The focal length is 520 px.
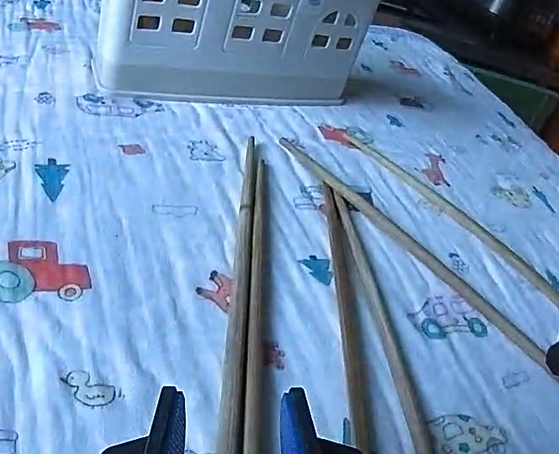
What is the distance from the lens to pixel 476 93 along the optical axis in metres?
0.574

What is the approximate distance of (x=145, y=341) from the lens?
18.9 cm

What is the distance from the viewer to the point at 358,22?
0.358m

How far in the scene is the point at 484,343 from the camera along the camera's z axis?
24.8 centimetres

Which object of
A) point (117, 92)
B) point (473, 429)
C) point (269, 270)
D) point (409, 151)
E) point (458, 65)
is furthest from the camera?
point (458, 65)

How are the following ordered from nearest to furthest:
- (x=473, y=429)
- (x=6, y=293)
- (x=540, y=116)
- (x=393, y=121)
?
(x=6, y=293), (x=473, y=429), (x=393, y=121), (x=540, y=116)

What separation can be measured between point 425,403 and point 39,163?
22.0 cm

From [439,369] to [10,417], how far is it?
0.182m

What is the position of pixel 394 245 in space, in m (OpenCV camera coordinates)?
(0.064, 0.010, 0.283)

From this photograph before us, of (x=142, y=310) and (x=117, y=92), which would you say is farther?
(x=117, y=92)

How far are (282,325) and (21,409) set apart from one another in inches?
4.41

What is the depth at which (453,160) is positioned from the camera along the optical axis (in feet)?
1.281

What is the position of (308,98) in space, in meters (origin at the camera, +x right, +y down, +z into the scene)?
(0.023, -0.098, 0.386)

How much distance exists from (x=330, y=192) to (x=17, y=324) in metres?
0.183

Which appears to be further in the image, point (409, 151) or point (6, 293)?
point (409, 151)

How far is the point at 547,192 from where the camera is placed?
16.47 inches

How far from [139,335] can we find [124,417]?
36 millimetres

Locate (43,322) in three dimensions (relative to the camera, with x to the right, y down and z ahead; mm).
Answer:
(-89, 35, 180)

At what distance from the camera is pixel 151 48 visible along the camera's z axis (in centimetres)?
30.9

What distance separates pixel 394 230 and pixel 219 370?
0.140 m

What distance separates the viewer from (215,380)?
187 millimetres

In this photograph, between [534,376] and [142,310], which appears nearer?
[142,310]

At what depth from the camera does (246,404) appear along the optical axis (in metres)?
0.182
